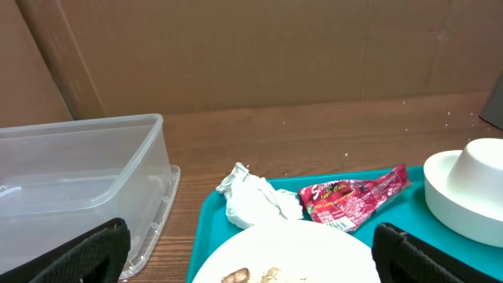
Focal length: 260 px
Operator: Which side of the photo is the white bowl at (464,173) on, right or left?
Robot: right
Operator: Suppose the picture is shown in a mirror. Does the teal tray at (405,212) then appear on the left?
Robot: yes
